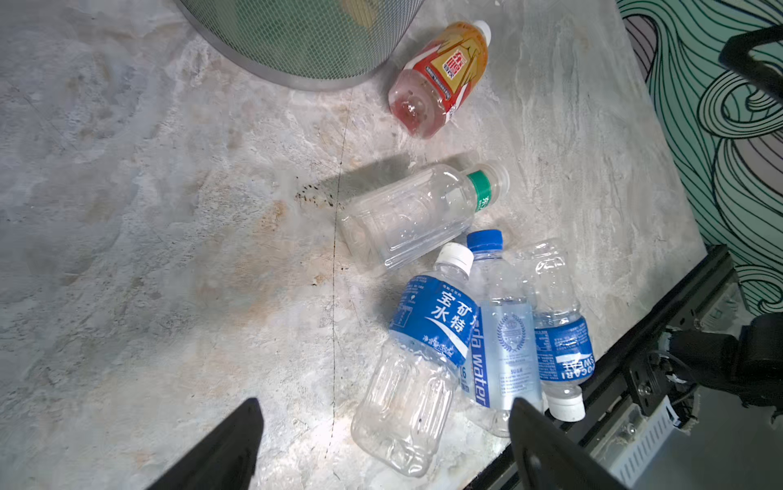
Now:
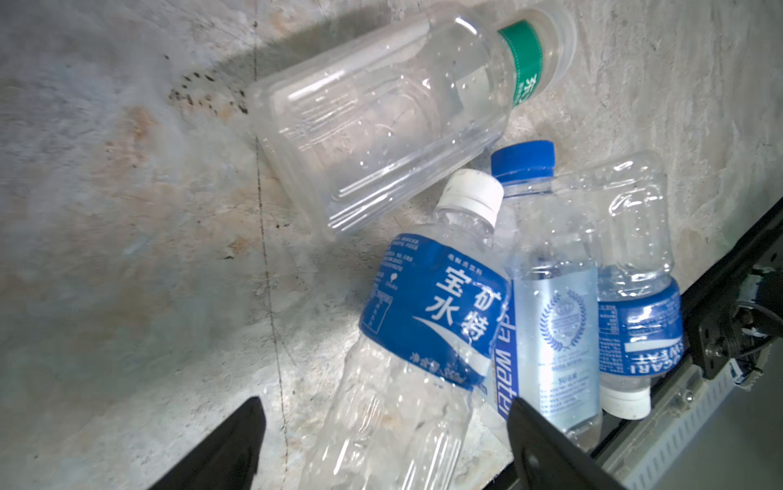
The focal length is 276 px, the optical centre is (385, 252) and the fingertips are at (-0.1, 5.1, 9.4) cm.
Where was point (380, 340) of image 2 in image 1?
[405, 331]
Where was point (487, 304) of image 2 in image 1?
[464, 312]
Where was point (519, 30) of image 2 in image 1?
[477, 174]
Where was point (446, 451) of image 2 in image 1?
[442, 401]
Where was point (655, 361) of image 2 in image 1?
[576, 369]
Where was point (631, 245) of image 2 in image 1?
[551, 292]
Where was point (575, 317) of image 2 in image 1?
[518, 331]
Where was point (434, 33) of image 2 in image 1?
[434, 175]
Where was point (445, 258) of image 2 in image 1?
[441, 287]
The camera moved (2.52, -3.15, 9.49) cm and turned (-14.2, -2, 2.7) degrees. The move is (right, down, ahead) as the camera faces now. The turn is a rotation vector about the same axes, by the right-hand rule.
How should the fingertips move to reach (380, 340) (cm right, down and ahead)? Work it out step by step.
Match in image 1: (405, 331)
Lens distortion: small
Without the rotation = (405, 331) rotated by (14.2, 2, -2.7) degrees = (416, 259)
Disparity in y = 259 − 340 = -81 px
Pixels from centre = 259 − 252 = 7 px
Depth = (focal length × move down − pixels from centre × move ahead) ÷ disparity = (276 × (-3.15) − 7 × 9.49) ÷ (-81) = (-869.4 − 66.43) ÷ (-81) = -935.83 ÷ (-81) = 11.6 cm
Right of the camera ≈ -0.2 cm
Down from the camera ≈ 3.4 cm
Offset = (right, down, depth) − fingertips = (-0.2, 3.4, 11.6) − (-0.1, 5.1, 9.4) = (-0.1, -1.7, 2.2) cm
Between the fingers? no
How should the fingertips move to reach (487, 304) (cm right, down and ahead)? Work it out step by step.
Match in image 1: (464, 312)
Lens distortion: small
Without the rotation = (464, 312) rotated by (14.2, 2, -2.7) degrees = (474, 239)
Disparity in y = 239 − 304 = -65 px
Pixels from centre = 239 − 252 = -13 px
Depth = (focal length × move down − pixels from centre × move ahead) ÷ disparity = (276 × (-3.15) − (-13) × 9.49) ÷ (-65) = (-869.4 − (-123.37)) ÷ (-65) = -746.03 ÷ (-65) = 11.5 cm
Right of the camera ≈ 4.3 cm
Down from the camera ≈ 2.0 cm
Offset = (right, down, depth) − fingertips = (4.3, 2.0, 11.5) − (-0.1, 5.1, 9.4) = (4.4, -3.1, 2.1) cm
Between the fingers? no
